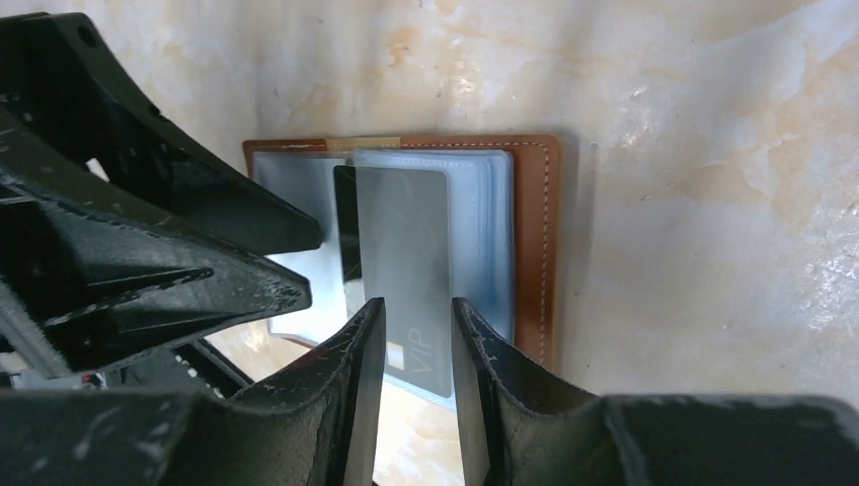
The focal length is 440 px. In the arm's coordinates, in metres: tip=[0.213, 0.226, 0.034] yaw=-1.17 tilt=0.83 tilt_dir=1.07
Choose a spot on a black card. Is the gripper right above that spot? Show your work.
Black card: pixel (345, 228)
Where the gripper would land: (436, 296)
Gap right in the image: about -0.045 m
Gap up in the image: about 0.019 m
Image right, in the arm's axes = (cos(yaw), sin(yaw)) = (cos(-1.17), sin(-1.17)) = (0.390, -0.921)
Image up, in the arm's axes = (-sin(yaw), cos(yaw)) = (0.921, 0.390)
Move = gap right * image right + gap up * image up = -0.045 * (0.390, -0.921) + 0.019 * (0.921, 0.390) = (0.000, 0.049) m
Goal = tip + move = (0.213, 0.226) + (0.000, 0.049) = (0.213, 0.275) m
Distance to move = sqrt(0.000^2 + 0.049^2) = 0.049 m
Lined up (within 0.02 m)? 0.049 >= 0.02, so no
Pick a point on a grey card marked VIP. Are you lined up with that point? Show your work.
Grey card marked VIP: pixel (405, 244)
Where the gripper would land: (436, 296)
Gap right in the image: about -0.013 m
Gap up in the image: about 0.018 m
Image right, in the arm's axes = (cos(yaw), sin(yaw)) = (cos(-1.17), sin(-1.17)) = (0.390, -0.921)
Image up, in the arm's axes = (-sin(yaw), cos(yaw)) = (0.921, 0.390)
Move = gap right * image right + gap up * image up = -0.013 * (0.390, -0.921) + 0.018 * (0.921, 0.390) = (0.012, 0.019) m
Goal = tip + move = (0.213, 0.226) + (0.012, 0.019) = (0.225, 0.245) m
Distance to move = sqrt(0.012^2 + 0.019^2) = 0.022 m
Lined up (within 0.02 m)? 0.022 >= 0.02, so no
